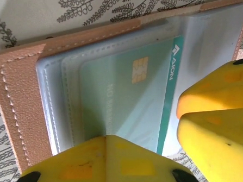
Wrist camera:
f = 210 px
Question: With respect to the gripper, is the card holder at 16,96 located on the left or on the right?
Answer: left

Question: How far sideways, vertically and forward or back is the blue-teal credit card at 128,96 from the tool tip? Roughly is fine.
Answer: right by 9 mm, up by 21 mm, forward by 9 mm

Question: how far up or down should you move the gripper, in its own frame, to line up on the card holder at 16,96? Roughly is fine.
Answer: up by 35 mm

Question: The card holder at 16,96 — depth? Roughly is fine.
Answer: 67 mm

